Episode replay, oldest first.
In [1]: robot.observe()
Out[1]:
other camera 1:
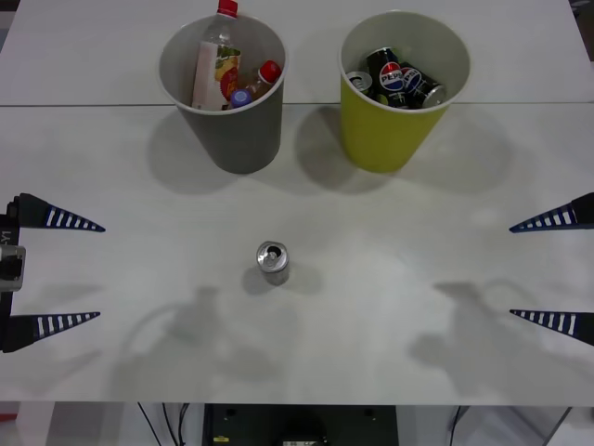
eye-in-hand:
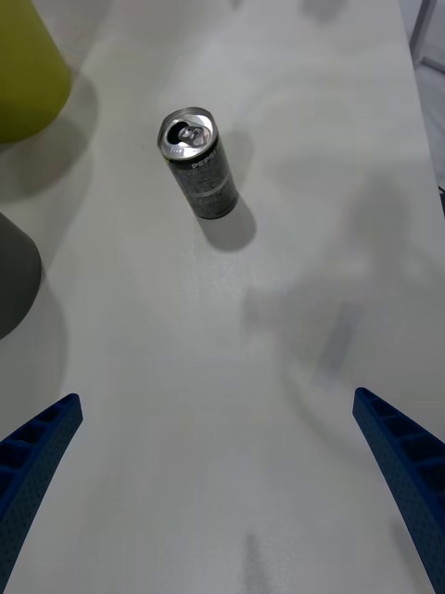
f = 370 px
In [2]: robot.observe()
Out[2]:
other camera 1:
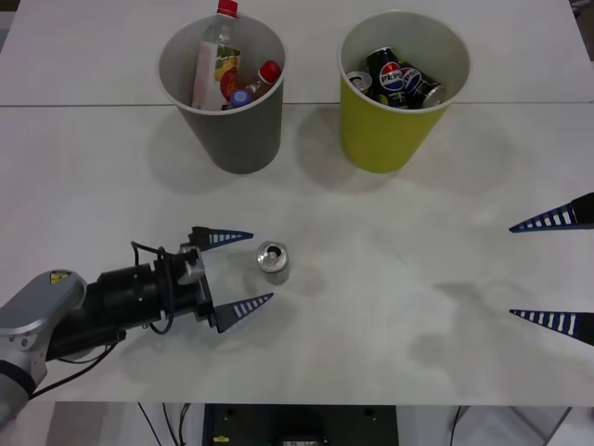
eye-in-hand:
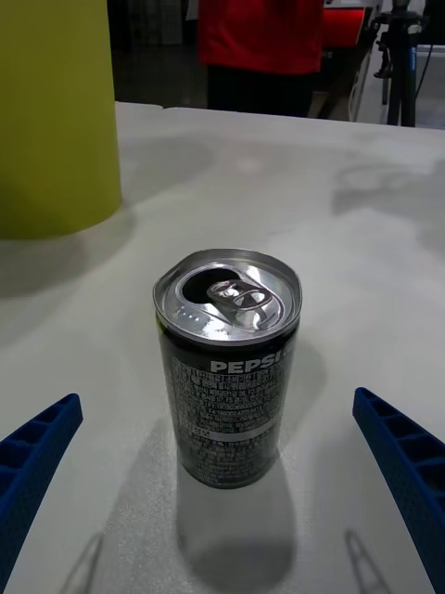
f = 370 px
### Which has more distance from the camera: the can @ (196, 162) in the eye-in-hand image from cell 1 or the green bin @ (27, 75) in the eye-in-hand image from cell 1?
The green bin

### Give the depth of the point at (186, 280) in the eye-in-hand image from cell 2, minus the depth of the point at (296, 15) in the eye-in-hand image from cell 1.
-318 millimeters

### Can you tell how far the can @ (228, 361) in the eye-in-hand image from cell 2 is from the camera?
115 millimeters

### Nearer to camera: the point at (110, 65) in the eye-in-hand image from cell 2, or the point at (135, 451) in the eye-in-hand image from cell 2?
The point at (135, 451) in the eye-in-hand image from cell 2

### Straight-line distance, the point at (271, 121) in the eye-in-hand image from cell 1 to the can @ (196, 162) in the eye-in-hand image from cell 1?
161 millimeters

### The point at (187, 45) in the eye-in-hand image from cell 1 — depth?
477 millimeters

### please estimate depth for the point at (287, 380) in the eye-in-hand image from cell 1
326 millimeters

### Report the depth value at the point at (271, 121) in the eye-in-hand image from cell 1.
412 millimeters

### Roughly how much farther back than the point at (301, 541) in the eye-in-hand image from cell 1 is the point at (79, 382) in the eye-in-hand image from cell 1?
80 millimeters

